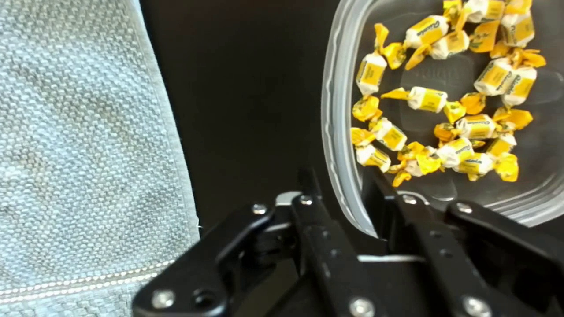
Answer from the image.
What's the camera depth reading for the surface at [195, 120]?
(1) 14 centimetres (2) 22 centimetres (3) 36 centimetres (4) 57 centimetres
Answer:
2
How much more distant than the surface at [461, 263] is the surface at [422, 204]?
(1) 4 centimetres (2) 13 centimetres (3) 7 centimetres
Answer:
1
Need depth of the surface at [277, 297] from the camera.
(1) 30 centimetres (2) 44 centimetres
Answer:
1
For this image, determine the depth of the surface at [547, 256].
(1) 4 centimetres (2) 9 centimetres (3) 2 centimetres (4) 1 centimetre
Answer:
2
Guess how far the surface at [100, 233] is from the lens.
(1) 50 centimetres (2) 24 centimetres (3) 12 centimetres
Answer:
2
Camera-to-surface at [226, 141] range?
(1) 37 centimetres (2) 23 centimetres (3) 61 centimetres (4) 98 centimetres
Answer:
2
